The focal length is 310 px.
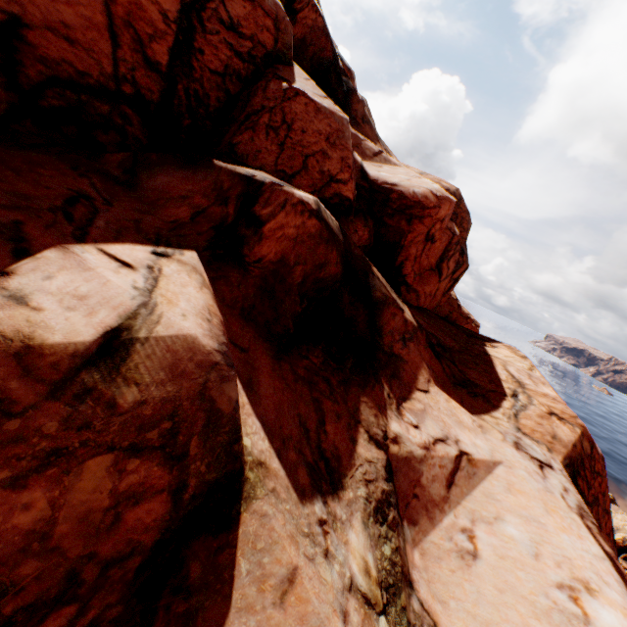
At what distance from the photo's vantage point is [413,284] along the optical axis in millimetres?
16062

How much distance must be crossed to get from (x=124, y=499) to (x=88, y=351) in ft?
5.77

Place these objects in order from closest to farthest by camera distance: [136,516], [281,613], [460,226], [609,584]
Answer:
[136,516], [281,613], [609,584], [460,226]

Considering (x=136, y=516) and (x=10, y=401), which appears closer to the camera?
(x=10, y=401)

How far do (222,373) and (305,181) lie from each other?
8858 mm

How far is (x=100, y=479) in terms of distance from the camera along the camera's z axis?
349cm

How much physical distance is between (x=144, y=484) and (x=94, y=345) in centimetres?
176

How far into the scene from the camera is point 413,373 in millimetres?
10516

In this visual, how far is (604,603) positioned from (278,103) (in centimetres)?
1602

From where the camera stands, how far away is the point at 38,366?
131 inches

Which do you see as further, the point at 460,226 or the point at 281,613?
the point at 460,226

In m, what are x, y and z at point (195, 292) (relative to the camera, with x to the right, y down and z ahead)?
(-2.06, -0.37, 5.48)

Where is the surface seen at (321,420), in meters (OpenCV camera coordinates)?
(0.19, 2.41, 7.05)

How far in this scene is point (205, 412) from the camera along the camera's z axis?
171 inches

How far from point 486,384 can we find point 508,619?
24.9ft

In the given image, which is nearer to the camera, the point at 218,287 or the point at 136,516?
the point at 136,516

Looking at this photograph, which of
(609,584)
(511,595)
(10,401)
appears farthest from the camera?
(609,584)

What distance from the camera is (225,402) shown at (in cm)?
464

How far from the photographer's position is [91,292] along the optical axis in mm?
4117

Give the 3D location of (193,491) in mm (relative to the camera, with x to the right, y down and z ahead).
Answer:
(-1616, 2395, 4223)

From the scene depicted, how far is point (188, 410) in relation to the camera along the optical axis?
165 inches

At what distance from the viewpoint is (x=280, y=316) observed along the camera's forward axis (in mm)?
8250

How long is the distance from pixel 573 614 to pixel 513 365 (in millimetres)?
9538
